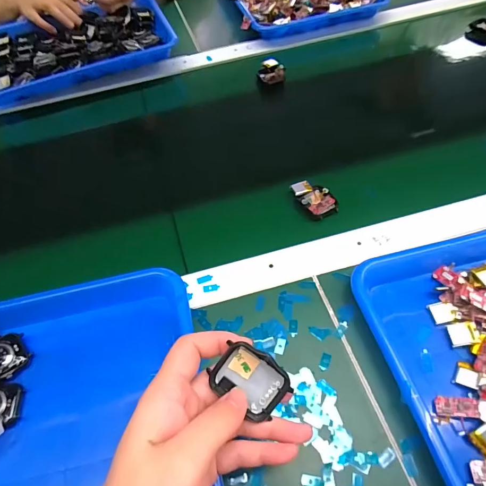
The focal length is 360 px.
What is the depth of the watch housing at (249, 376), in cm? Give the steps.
Opposite edges: (227, 341), (291, 393)
Real size ~ 5.2 cm
Apparent size = sqrt((291 - 227)**2 + (393 - 341)**2) = 82 px
Depth = focal length * real size / apparent size = 360 * 5.2 / 82 = 22.8 cm
